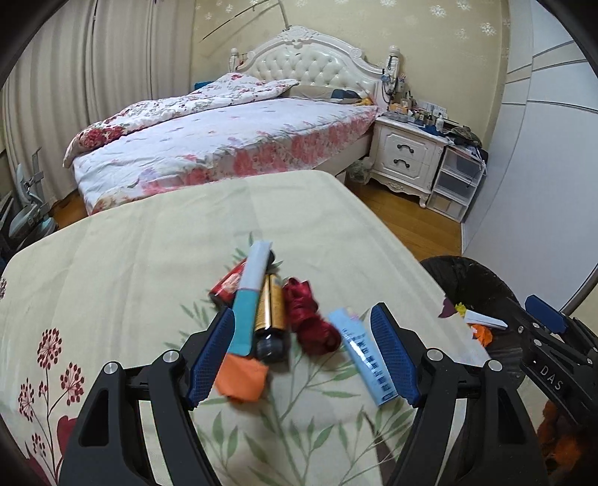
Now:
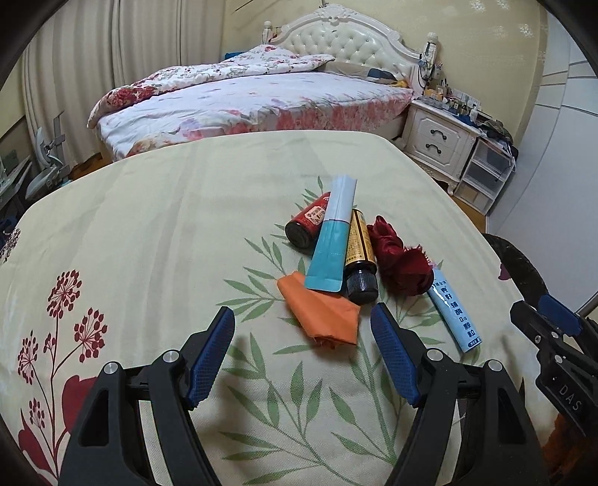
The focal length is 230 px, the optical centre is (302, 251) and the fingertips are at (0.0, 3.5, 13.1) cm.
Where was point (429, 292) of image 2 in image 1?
[346, 346]
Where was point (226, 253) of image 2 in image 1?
[166, 317]
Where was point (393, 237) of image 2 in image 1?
[303, 299]
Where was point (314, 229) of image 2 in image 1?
[229, 298]
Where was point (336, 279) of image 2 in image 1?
[245, 344]
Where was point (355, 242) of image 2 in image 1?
[264, 308]
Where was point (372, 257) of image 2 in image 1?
[281, 321]
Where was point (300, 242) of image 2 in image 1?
[222, 307]
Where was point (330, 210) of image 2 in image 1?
[244, 278]
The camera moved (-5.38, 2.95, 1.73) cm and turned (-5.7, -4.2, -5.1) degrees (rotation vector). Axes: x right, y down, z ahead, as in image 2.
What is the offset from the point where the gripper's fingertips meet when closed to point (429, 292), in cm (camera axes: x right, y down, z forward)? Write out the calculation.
Match in image 1: (346, 346)
Lens distortion: too large to triangulate
Estimated depth ≈ 14.7 cm
Right of the camera ≈ 9.2 cm
Down from the camera ≈ 3.0 cm
Offset = (right, down, depth) - fingertips = (9.2, 3.0, 14.7) - (0.0, 3.5, 13.1) = (9.2, -0.5, 1.6) cm
If I closed now, would that point be between the fingertips? no
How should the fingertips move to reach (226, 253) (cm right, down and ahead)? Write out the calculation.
Match in image 1: (166, 317)
Lens distortion: too large to triangulate
Estimated depth ≈ 16.3 cm
Right of the camera ≈ -5.6 cm
Down from the camera ≈ 0.2 cm
Offset = (right, down, depth) - fingertips = (-5.6, 0.2, 16.3) - (0.0, 3.5, 13.1) = (-5.6, -3.3, 3.2) cm
If I closed now, would that point be between the fingertips? no
